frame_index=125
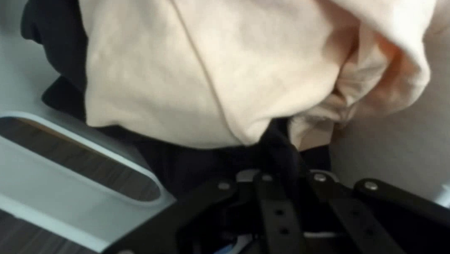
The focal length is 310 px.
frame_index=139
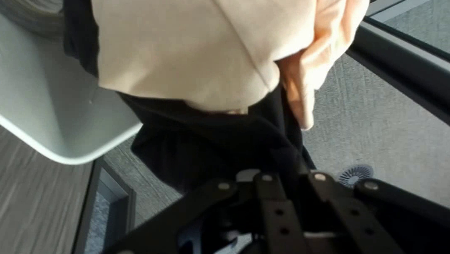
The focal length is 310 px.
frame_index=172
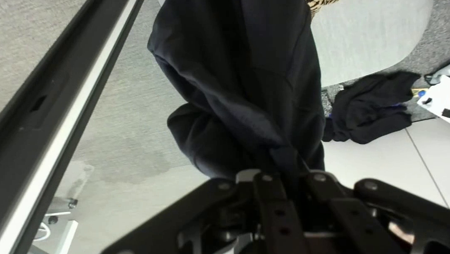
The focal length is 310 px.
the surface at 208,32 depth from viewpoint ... 16.8 cm
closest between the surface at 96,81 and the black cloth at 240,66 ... the black cloth at 240,66
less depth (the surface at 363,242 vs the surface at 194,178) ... the surface at 363,242
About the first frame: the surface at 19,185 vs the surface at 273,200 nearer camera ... the surface at 273,200
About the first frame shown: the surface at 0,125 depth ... 17.1 cm
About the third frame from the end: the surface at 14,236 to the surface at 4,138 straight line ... 31.2 cm
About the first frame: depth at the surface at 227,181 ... 12.3 cm
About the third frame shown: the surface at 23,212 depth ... 36.8 cm
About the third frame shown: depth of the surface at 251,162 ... 16.7 cm
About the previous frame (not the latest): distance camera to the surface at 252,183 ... 12.6 cm
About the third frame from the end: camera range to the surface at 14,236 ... 39.1 cm
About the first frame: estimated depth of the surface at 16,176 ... 14.2 cm
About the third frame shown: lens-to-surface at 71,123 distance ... 48.4 cm
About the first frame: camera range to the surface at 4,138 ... 15.7 cm
